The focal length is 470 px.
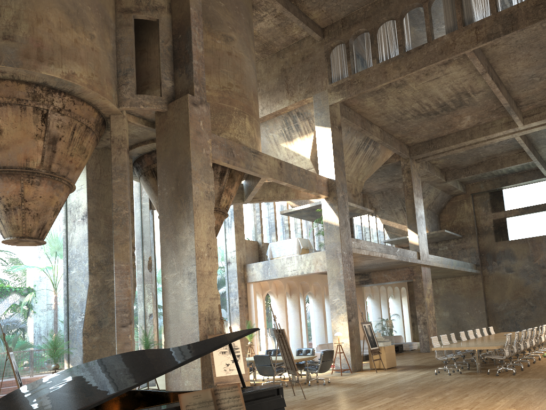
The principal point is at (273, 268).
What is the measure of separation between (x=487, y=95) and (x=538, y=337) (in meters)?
8.72

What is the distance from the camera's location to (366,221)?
89.1 feet

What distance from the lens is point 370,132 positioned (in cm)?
1842

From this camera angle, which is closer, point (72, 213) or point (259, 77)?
point (72, 213)

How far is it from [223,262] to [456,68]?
46.6 metres

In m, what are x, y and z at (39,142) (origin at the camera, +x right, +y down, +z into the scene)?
(-4.47, -2.42, 8.98)

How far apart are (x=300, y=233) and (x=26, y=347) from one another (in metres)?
28.8

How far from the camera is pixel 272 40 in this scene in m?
16.5

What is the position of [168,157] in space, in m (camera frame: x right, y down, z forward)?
(-2.21, -2.36, 9.95)

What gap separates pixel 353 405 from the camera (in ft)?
29.6

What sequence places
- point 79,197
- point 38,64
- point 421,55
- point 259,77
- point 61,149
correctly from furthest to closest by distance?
point 259,77
point 421,55
point 79,197
point 61,149
point 38,64

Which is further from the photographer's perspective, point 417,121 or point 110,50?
point 417,121

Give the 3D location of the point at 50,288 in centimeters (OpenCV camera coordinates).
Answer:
(-2068, 182, 4352)

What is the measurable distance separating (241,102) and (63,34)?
4.94 meters

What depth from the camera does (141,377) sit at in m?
2.25

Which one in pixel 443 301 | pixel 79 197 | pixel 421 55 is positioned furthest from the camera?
pixel 443 301

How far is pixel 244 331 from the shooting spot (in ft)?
8.96

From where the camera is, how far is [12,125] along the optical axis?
868 cm

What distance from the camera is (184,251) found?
947 centimetres

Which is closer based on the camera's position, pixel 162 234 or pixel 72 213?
pixel 162 234

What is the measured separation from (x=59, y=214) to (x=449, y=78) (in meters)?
41.6

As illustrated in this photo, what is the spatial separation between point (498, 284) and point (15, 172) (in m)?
26.2

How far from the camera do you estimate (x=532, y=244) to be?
87.3 ft
